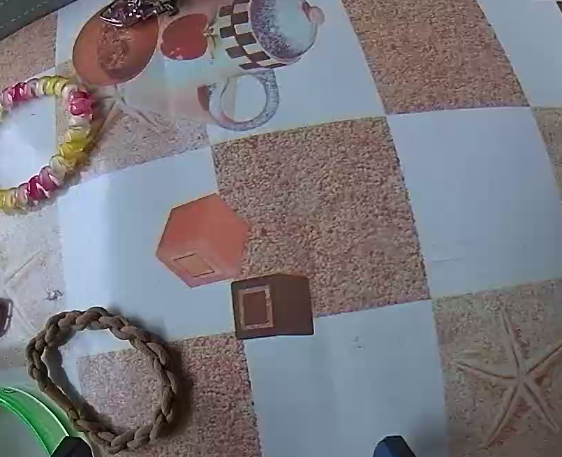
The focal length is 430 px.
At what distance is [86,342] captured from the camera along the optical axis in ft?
0.46

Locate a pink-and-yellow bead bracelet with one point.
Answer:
(30, 144)

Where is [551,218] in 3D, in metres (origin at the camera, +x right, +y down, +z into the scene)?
(0.099, -0.010, 0.136)

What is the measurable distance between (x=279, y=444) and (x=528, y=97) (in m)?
0.16

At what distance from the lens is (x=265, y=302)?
0.450 ft

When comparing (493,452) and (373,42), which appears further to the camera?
(373,42)

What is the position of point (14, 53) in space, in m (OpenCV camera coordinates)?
(-0.127, -0.098, 0.175)

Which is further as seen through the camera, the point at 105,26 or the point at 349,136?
the point at 105,26

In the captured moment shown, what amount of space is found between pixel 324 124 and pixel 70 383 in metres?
0.13

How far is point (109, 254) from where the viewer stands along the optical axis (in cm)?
14.5

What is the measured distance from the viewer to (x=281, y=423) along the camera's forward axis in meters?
0.13

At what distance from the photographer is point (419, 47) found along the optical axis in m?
0.15

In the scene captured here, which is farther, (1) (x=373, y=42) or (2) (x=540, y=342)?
(1) (x=373, y=42)

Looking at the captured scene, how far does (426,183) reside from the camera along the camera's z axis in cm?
14.2

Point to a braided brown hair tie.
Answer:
[110, 375]

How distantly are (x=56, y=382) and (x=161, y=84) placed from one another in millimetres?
122

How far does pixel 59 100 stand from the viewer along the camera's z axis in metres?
0.16

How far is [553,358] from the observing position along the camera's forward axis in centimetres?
12.5

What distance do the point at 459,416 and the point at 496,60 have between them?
5.39 inches
